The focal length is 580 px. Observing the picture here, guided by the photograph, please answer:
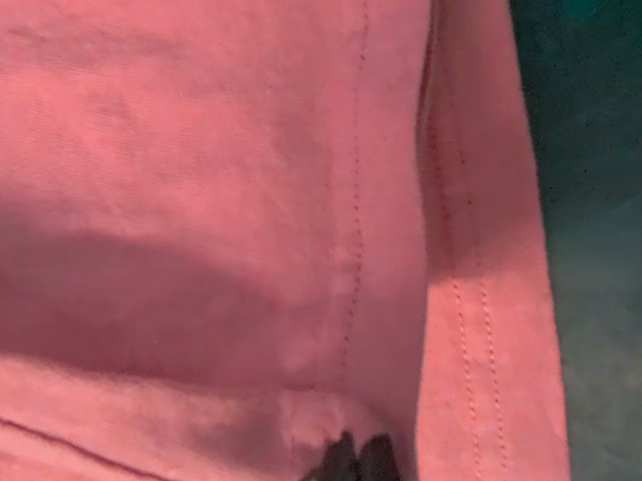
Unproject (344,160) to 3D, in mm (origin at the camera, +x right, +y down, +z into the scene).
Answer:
(5, -18, 130)

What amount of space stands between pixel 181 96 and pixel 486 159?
0.231 feet

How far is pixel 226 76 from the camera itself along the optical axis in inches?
5.07

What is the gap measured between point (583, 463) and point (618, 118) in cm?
7.7

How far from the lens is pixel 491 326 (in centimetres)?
13.7

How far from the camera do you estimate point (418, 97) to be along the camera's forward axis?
121mm

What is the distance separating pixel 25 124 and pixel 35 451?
7.6 cm

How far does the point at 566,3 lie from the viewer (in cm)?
11.5

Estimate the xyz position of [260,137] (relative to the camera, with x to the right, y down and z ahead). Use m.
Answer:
(-0.014, -0.023, 0.132)

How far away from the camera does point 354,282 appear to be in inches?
5.32

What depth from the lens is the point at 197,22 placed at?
0.127 metres

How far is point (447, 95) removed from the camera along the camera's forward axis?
0.124m

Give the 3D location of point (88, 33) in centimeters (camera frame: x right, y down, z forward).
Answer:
(-5.4, -4.6, 13.1)

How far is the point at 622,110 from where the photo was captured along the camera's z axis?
0.119 metres

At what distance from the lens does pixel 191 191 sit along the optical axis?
136mm

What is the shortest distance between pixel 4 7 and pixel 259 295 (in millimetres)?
88

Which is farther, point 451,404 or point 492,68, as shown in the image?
point 451,404

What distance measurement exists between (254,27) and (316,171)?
0.034 meters

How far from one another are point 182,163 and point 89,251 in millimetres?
31
